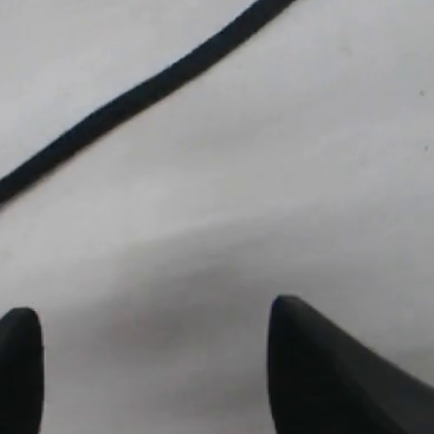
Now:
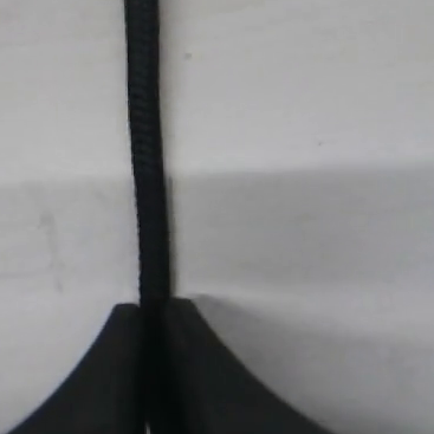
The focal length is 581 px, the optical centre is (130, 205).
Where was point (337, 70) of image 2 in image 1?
out of view
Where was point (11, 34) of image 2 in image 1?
out of view
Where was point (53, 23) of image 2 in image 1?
out of view
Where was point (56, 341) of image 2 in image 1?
out of view
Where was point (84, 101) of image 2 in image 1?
out of view
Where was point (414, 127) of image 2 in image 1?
out of view
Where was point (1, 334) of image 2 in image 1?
out of view
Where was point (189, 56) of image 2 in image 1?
out of view
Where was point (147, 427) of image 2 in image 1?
on the gripper
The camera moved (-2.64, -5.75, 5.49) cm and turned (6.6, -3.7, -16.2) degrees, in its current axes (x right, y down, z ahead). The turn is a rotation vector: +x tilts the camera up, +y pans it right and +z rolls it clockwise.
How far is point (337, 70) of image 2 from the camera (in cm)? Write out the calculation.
Same point in image 1: out of view, so can't triangulate
Estimated depth ~ 11.8 cm
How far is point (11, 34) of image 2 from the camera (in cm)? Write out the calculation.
Same point in image 1: out of view, so can't triangulate
Estimated depth ~ 13.4 cm
